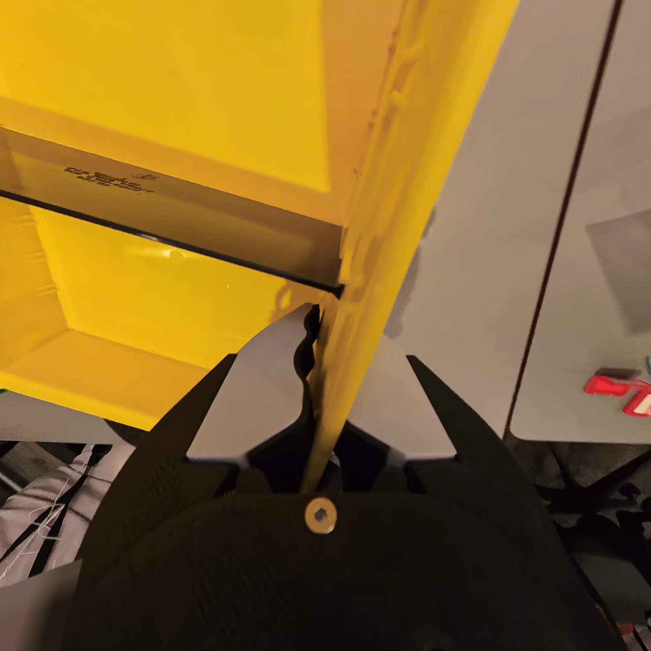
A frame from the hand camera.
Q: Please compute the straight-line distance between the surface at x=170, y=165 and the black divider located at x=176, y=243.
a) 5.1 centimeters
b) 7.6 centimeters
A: b
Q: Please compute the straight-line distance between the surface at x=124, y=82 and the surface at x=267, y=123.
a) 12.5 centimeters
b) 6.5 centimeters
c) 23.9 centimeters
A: b
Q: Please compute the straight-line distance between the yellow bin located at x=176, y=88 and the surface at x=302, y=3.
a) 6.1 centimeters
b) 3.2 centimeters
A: a
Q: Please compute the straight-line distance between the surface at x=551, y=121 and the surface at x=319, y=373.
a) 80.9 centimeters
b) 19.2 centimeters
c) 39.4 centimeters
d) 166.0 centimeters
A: b
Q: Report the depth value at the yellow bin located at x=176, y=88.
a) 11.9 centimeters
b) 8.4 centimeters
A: a
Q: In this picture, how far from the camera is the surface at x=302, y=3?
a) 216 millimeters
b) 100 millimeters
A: b
